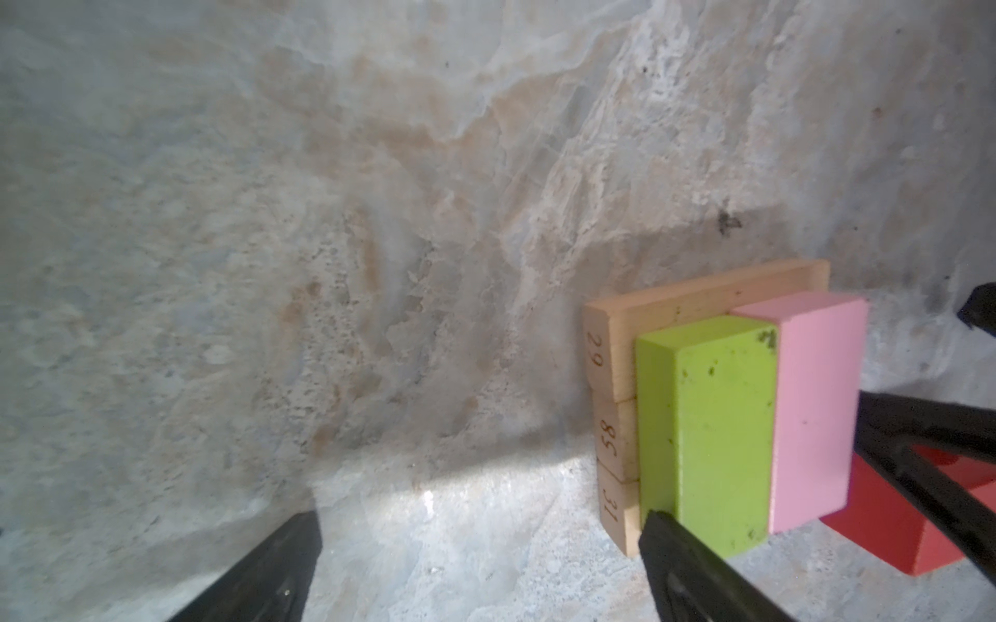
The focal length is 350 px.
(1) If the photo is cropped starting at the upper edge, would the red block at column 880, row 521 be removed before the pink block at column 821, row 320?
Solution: no
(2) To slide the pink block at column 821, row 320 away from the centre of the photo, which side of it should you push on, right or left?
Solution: left
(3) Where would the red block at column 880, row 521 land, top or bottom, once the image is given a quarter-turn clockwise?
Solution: bottom
